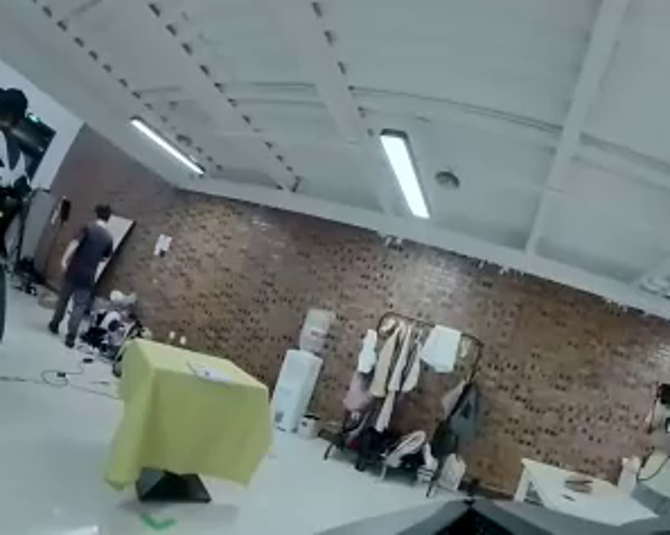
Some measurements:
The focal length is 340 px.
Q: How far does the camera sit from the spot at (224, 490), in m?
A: 1.932 m
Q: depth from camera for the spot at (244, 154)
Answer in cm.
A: 486.8 cm
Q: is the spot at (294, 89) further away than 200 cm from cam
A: yes
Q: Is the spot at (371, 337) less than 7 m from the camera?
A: yes
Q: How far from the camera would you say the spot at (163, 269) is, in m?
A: 5.375 m
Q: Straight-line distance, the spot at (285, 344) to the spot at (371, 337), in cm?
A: 127.3 cm
